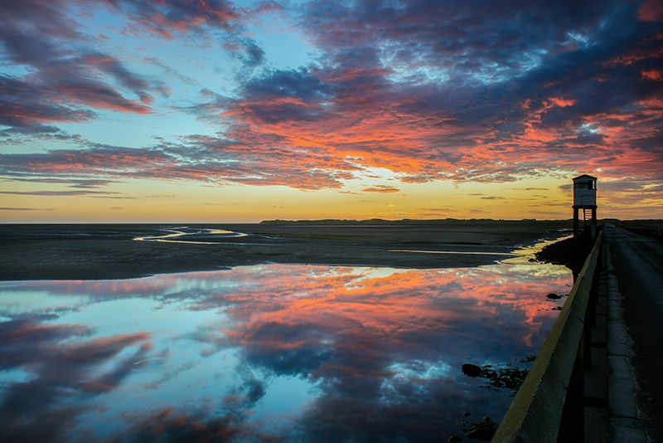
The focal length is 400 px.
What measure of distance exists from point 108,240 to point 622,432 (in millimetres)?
61403

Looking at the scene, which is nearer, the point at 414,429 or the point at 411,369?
the point at 414,429

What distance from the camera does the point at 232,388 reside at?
729 cm

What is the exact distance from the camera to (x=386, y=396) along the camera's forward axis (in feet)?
22.5

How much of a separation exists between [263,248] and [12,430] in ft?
118

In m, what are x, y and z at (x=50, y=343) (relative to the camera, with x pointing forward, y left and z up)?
(9.78, 6.80, -2.94)

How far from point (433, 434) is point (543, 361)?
13.0ft

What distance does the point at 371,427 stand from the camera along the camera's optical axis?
19.3 feet

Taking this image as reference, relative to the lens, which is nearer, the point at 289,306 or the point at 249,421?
the point at 249,421

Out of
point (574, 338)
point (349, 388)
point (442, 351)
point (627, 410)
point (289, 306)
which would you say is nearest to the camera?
point (574, 338)

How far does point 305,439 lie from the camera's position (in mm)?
5684

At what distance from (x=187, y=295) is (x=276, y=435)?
11.0m

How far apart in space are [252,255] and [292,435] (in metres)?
29.0

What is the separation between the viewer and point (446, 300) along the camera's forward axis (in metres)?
14.6

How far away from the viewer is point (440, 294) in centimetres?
1571

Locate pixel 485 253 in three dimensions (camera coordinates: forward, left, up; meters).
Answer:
(35.47, -13.51, -2.80)

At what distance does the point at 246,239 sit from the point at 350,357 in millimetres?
54900

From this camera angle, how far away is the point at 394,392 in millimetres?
6953

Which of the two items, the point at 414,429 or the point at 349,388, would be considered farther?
the point at 349,388

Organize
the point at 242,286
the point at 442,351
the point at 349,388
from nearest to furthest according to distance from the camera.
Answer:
the point at 349,388 < the point at 442,351 < the point at 242,286

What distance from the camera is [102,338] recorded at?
400 inches

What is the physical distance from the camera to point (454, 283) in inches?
734

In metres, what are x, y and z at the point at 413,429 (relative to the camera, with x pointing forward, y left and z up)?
(5.77, -1.18, -2.97)
